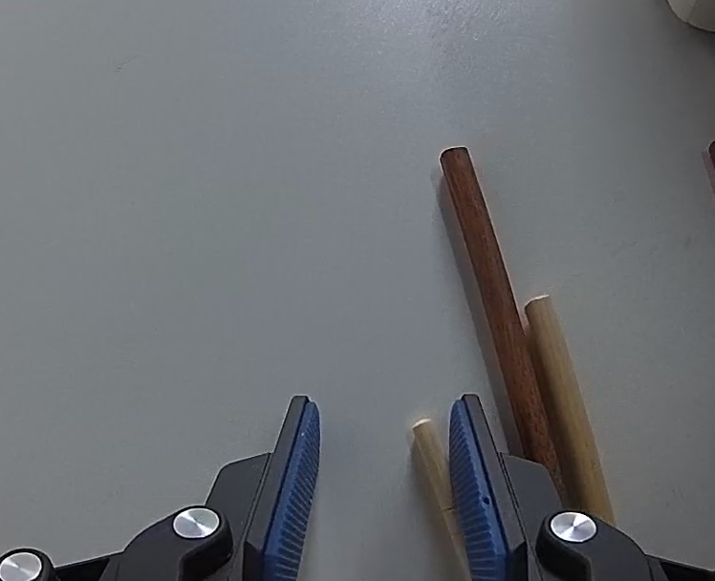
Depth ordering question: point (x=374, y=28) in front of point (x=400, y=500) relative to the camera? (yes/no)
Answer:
no
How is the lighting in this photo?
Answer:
The lighting is rather dim, with soft shadows and a faint glare near the top of the surface.
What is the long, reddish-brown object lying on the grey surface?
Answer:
It is a thin wooden stick, like a chopstick or dowel.
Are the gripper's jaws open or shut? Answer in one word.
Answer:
Open
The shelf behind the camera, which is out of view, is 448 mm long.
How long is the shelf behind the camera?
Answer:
448 mm
